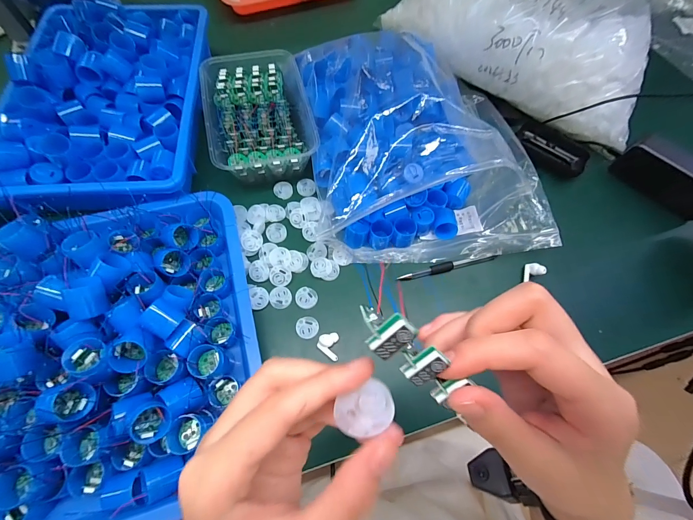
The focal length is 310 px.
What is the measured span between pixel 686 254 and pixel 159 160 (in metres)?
0.728

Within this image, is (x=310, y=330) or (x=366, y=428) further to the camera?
(x=310, y=330)

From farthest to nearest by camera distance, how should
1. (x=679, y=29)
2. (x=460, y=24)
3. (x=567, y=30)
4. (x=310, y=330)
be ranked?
(x=679, y=29), (x=460, y=24), (x=567, y=30), (x=310, y=330)

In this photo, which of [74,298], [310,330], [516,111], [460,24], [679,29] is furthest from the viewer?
[679,29]

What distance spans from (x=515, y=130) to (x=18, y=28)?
2.806 ft

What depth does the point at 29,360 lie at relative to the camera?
10.68 inches

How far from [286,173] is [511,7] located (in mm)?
365

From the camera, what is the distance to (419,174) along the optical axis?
0.426m

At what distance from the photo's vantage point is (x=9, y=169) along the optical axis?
1.206ft

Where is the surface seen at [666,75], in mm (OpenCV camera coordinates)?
(615, -355, 601)

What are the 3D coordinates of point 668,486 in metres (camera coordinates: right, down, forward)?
(0.966, 0.678, 0.936)

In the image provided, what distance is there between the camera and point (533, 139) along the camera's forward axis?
49.3cm

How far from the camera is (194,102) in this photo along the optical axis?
1.395 feet

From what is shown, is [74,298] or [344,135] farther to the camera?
[344,135]

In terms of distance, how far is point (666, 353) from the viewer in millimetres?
462

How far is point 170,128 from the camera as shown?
1.338ft

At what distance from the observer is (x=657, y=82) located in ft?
2.037

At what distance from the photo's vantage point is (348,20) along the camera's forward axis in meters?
0.648

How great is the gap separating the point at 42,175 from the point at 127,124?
113mm

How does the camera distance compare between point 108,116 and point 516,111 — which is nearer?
point 108,116

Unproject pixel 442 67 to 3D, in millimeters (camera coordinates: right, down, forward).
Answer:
(149, -300, 486)

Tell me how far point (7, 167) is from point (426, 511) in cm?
60.1

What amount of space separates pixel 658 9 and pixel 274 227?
3.091ft
